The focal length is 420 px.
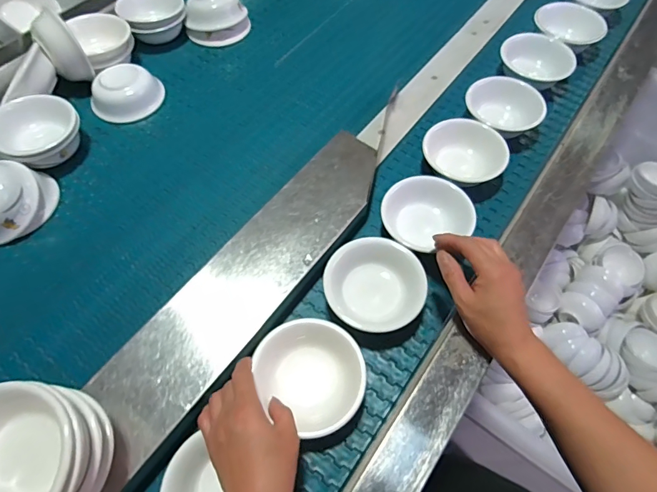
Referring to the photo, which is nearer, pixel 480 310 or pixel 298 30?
pixel 480 310

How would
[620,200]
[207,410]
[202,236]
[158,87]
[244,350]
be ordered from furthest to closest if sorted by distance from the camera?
[620,200]
[158,87]
[202,236]
[244,350]
[207,410]

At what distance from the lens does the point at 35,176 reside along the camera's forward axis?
1.802 ft

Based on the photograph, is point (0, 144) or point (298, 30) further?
point (298, 30)

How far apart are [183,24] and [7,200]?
42.2 cm

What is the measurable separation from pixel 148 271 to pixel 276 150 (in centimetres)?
24.9

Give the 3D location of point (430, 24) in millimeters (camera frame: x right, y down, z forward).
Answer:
(189, -411, 773)

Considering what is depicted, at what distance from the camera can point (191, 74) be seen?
2.302 ft

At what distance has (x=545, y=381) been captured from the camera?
37.7 centimetres

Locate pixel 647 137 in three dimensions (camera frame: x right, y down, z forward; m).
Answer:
(0.817, -0.277, 1.068)

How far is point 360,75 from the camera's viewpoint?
0.699 metres

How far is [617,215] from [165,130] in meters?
1.171

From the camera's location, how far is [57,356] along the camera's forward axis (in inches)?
18.40

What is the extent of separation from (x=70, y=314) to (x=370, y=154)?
419 millimetres

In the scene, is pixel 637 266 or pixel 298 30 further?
pixel 637 266

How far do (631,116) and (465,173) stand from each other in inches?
30.60

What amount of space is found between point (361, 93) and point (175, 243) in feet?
1.243

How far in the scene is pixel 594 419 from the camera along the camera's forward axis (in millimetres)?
357

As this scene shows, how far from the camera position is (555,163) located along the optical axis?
21.65 inches

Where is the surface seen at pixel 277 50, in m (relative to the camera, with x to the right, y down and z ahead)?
(-0.089, -0.343, 0.733)

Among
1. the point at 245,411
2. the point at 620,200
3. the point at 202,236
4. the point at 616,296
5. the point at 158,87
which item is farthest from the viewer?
the point at 620,200

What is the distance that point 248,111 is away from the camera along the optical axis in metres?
0.665

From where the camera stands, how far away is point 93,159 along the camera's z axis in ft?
2.004
